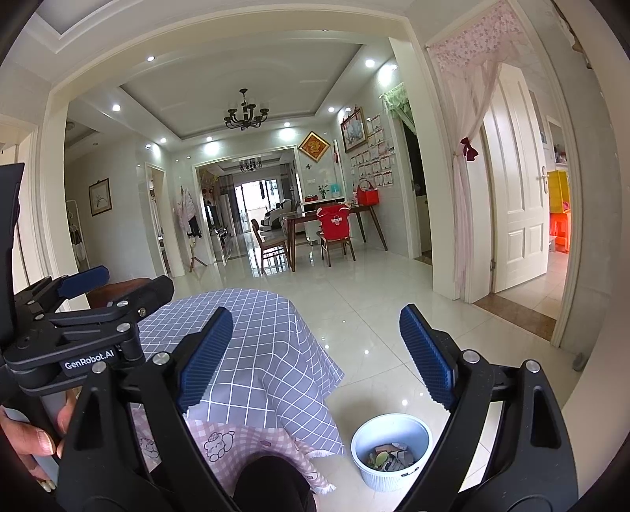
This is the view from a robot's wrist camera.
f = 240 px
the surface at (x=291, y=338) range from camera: 47.9 cm
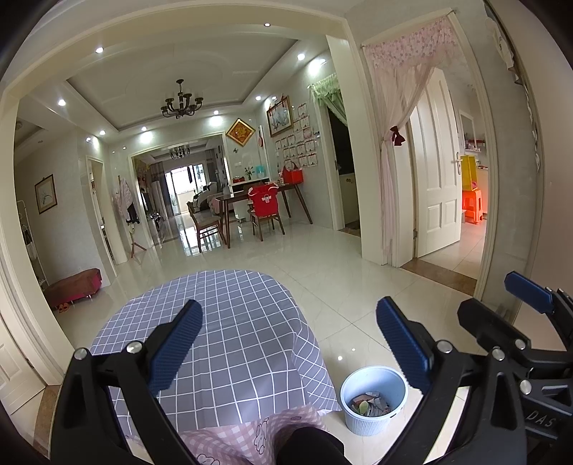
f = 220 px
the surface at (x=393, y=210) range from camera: 168.4 cm
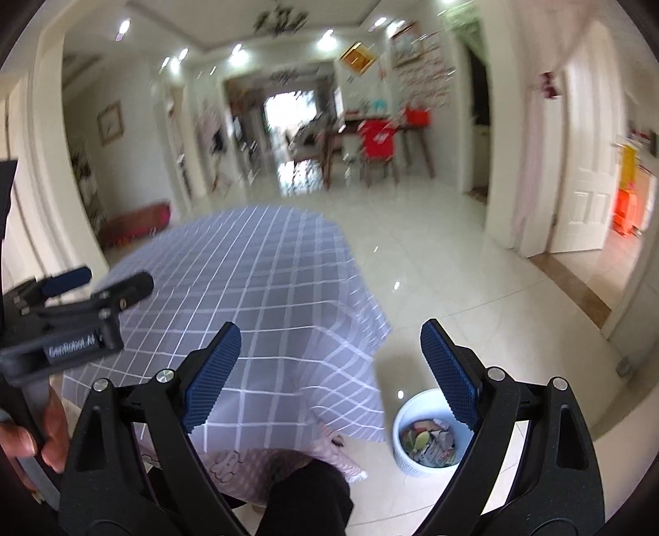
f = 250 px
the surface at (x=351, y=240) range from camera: 191.0 cm
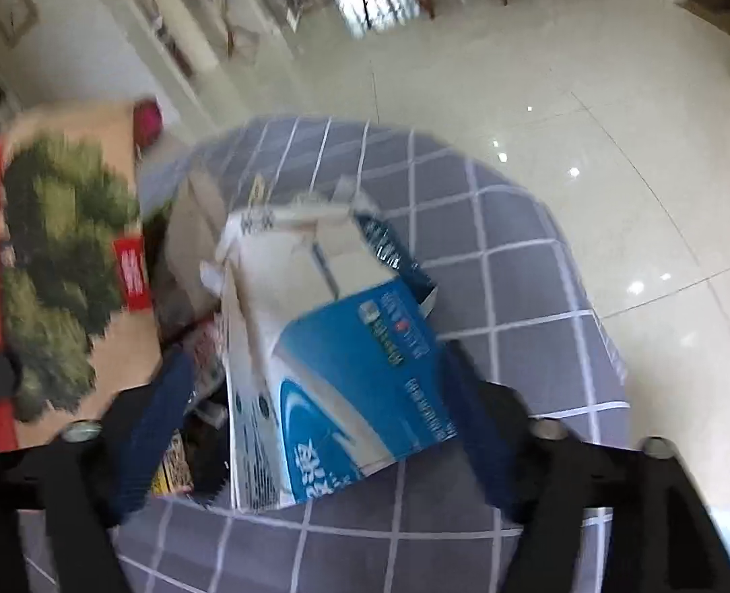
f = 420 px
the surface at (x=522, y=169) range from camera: 117.4 cm
